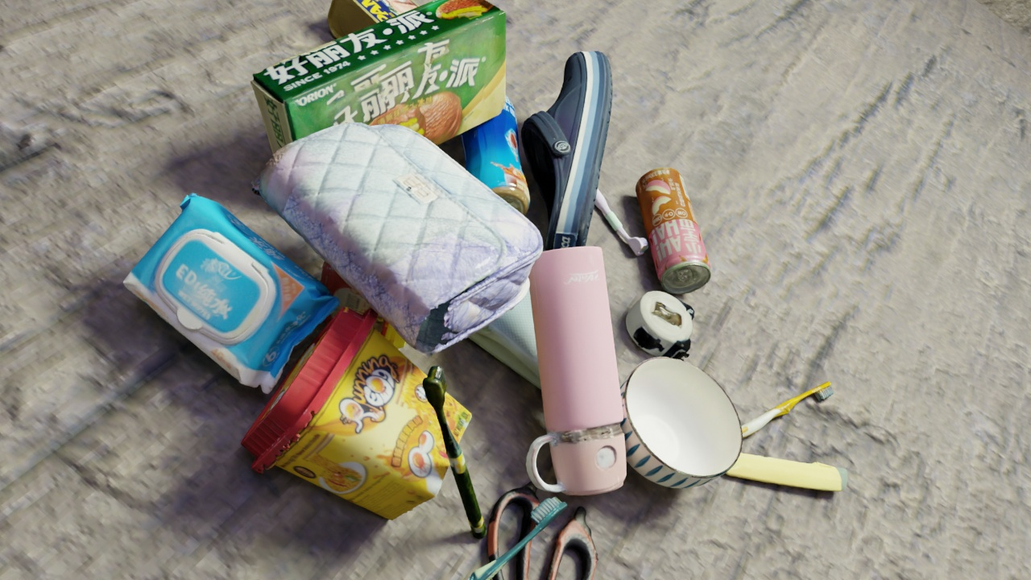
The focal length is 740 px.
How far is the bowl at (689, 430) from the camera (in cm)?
65.9
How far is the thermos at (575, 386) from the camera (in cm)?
61.0
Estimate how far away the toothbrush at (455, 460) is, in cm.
50.9
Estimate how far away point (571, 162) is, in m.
0.753
